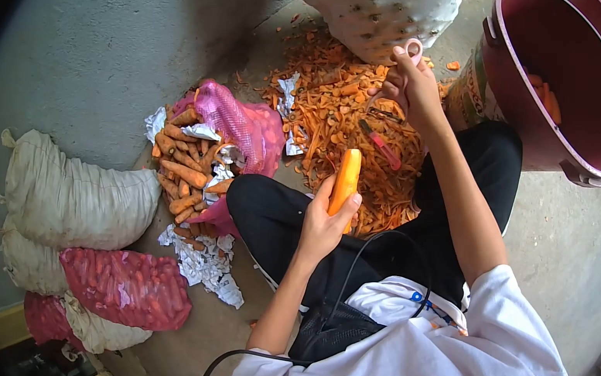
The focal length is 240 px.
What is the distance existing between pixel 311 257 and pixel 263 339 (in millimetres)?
159

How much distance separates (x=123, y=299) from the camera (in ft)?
2.31

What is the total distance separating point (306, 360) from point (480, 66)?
2.101ft

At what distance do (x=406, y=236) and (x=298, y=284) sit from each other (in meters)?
0.19

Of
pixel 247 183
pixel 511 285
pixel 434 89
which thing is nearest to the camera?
pixel 511 285

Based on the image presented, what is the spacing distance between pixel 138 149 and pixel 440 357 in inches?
57.81

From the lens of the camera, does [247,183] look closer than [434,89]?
No

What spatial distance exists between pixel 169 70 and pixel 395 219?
109.6 cm

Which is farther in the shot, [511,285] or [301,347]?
[301,347]

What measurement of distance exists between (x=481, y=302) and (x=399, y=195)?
1.664 feet

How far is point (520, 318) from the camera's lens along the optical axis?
145 millimetres

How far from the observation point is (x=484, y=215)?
24.0 cm

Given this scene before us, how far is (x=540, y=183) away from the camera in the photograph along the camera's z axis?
0.55m

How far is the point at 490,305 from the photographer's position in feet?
0.60

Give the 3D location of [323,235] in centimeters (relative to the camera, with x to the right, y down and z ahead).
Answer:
(3.1, 6.4, 31.3)

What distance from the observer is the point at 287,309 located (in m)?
0.32

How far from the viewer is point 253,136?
644 mm

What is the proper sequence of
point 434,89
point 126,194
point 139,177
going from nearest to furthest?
point 434,89 → point 126,194 → point 139,177

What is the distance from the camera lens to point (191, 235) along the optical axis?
3.184 feet

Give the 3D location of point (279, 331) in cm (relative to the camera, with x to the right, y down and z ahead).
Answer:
(-3.9, 22.0, 31.8)

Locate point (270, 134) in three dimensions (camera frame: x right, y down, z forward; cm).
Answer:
(-9.5, -16.4, 72.5)

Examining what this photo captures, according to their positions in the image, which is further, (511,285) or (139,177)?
(139,177)

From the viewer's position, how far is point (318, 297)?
1.295 feet
